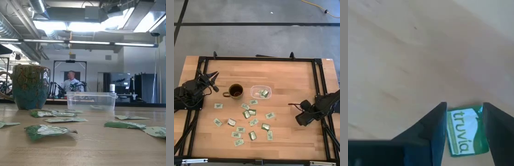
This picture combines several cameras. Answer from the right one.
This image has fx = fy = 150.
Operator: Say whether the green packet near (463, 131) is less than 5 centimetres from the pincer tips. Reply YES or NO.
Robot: YES
